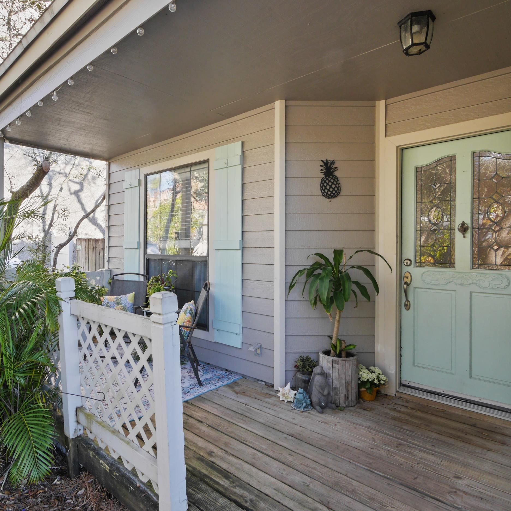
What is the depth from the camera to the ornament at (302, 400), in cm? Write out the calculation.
Edge pixels: (301, 388), (301, 410)
Actual size across the line of sight ~ 18.0 cm
Apparent size = 410 - 388 = 22 px
Focal length ~ 350 px
Depth = focal length * actual size / apparent size = 350 * 18.0 / 22 = 286.4 cm
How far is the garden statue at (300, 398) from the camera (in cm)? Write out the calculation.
Edge pixels: (301, 388), (301, 410)
Actual size across the line of sight ~ 17.9 cm
Apparent size = 410 - 388 = 22 px
Depth = focal length * actual size / apparent size = 350 * 17.9 / 22 = 284.8 cm
